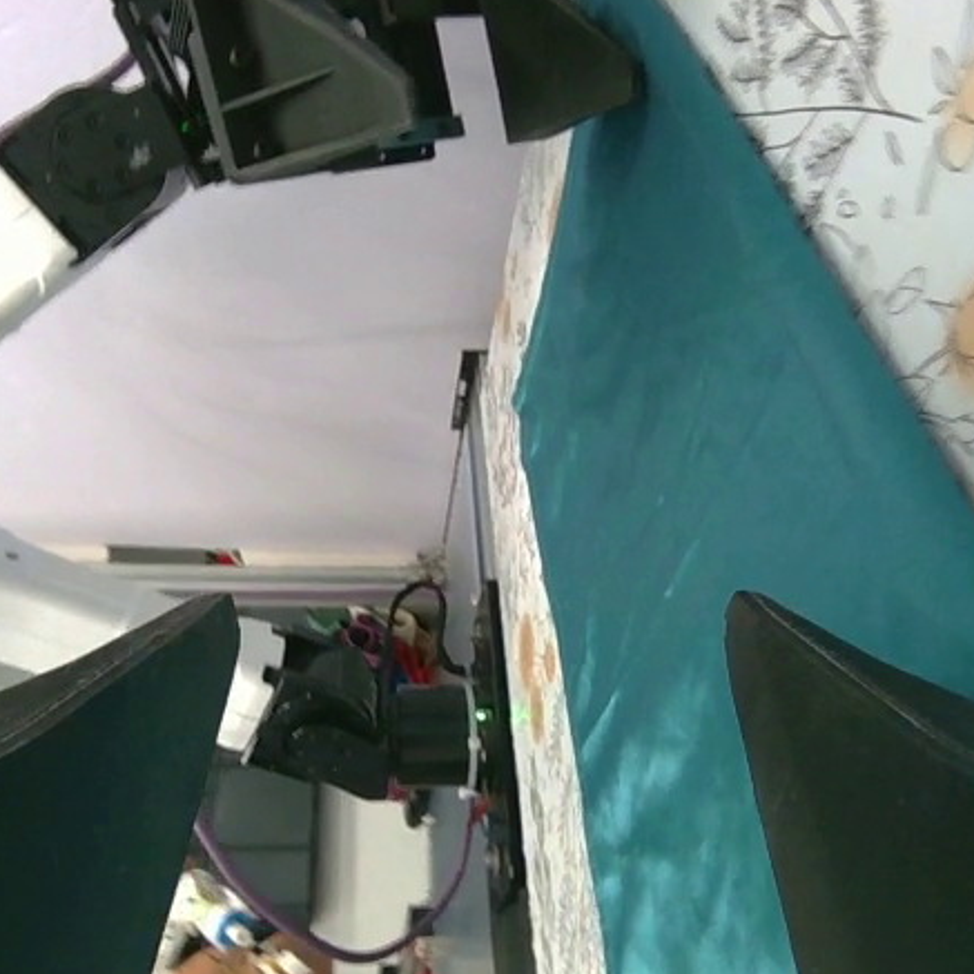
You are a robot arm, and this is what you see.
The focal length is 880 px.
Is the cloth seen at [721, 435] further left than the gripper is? No.
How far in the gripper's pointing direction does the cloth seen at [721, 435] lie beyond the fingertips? Approx. 3.1 in.
